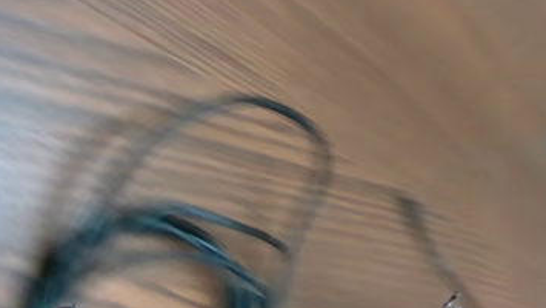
Q1. Camera-to-point at (x=316, y=276) range?
A1. 353 mm

Q2. Looking at this photo, would you say the point at (x=186, y=217) is nearer to the camera than the point at (x=83, y=222)? (yes/no)
A2. no

Q3. Is it the point at (x=291, y=297) or the point at (x=69, y=60) that's closer to the camera?
A3. the point at (x=69, y=60)

Q4. From the point at (x=316, y=276), how far is the point at (x=69, y=60)?
A4. 217 mm

Q5. From the viewpoint of this shot, is the point at (x=100, y=217) under 500 mm away? (yes/no)
A5. yes

Q6. Let me know whether the point at (x=136, y=53) is farther from the camera than 100 mm. (yes/no)
A6. yes

Q7. what's the real distance the point at (x=136, y=53) to the point at (x=291, y=297)
A7. 184 mm

Q8. What distance separates the point at (x=186, y=217) from the point at (x=100, y=217)?
A8. 51 mm

